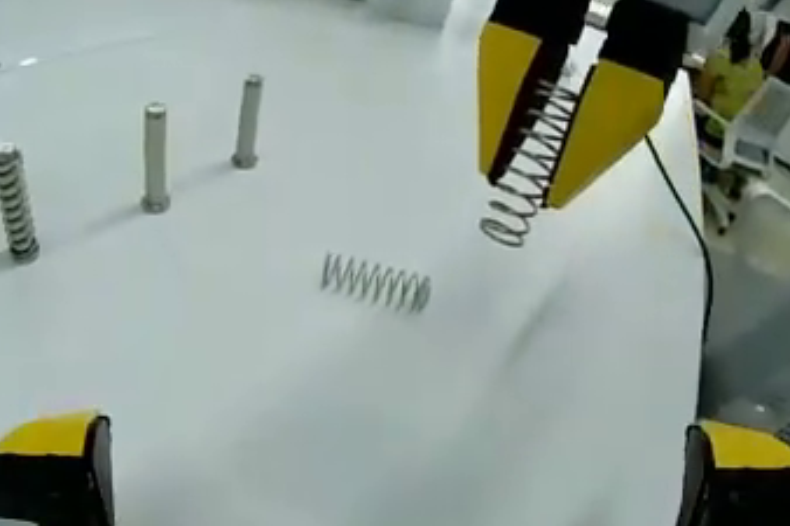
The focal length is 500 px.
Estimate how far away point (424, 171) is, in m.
0.36
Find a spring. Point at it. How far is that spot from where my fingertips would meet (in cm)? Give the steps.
Where the fingertips would meet: pixel (424, 432), depth ≈ 11.6 cm
Spring: pixel (377, 284), depth ≈ 24.5 cm
Forward = object depth - fingertip depth = 24.5 - 11.6 = 12.9 cm
Right of the fingertips ≈ -2.0 cm
Down from the fingertips ≈ -1.7 cm
Straight-line distance = sqrt(forward^2 + right^2 + down^2) = sqrt(12.9^2 + (-2.0)^2 + (-1.7)^2) = 13.2 cm
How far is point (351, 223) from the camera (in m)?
0.28
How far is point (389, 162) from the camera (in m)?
0.36
